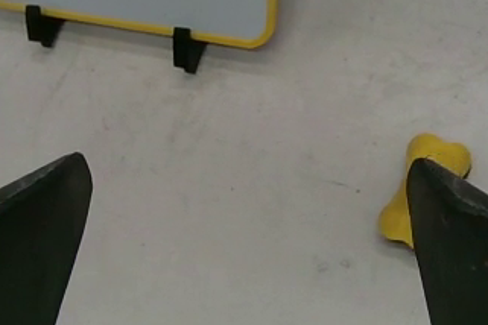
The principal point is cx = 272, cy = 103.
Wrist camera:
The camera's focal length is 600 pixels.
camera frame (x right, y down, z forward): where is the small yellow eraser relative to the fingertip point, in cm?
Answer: [12.4, 1.6, 22.3]
